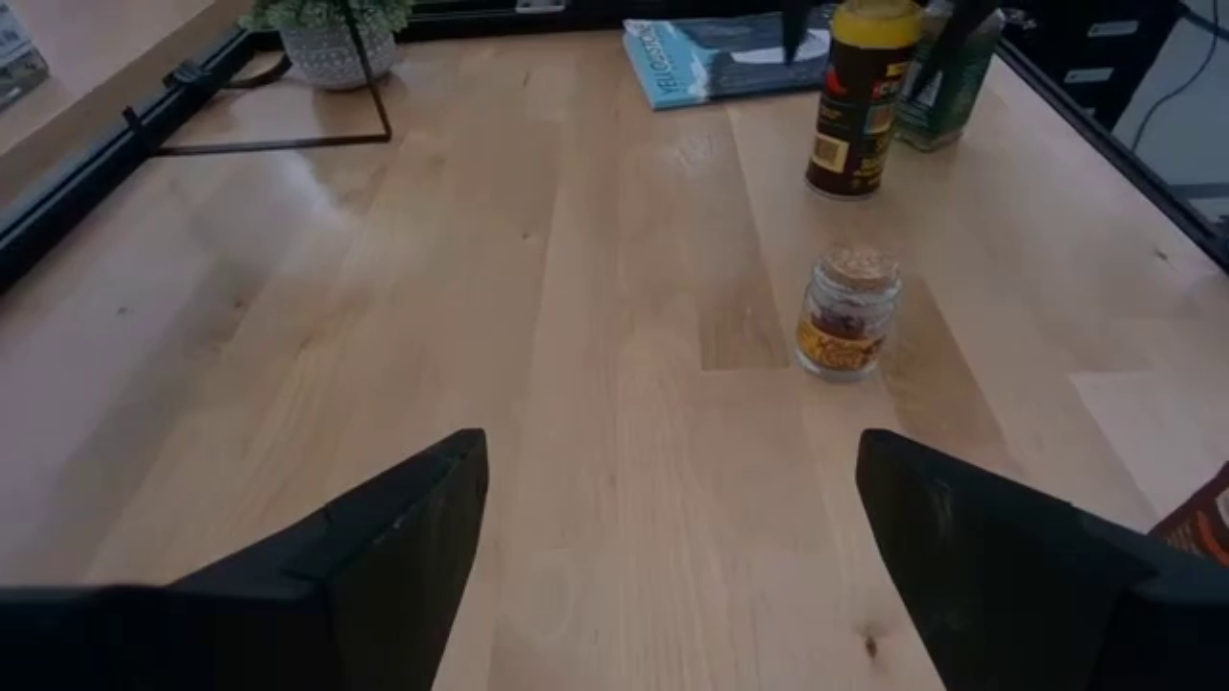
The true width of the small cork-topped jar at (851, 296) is 0.038 meters.
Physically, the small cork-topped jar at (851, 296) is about 0.062 meters in length.
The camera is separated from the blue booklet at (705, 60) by 0.539 meters.
